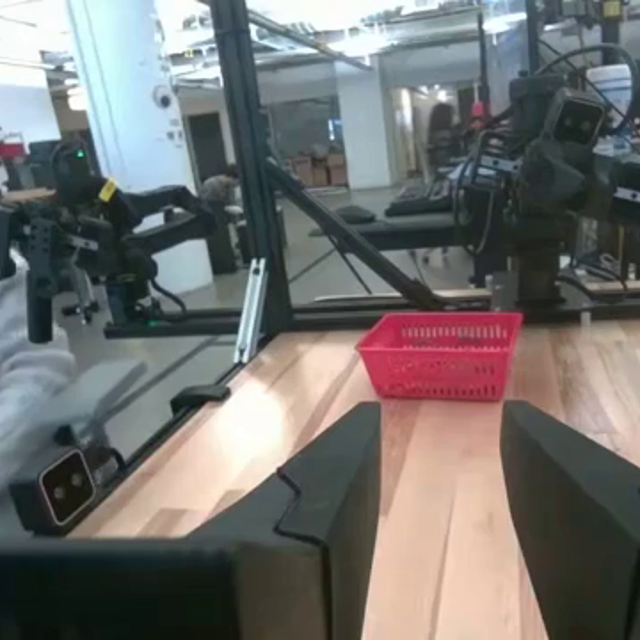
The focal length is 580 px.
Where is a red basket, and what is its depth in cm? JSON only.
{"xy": [434, 354], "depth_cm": 53.9}
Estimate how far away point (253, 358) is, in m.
0.73
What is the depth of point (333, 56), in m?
4.35
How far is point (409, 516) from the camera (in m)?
0.40
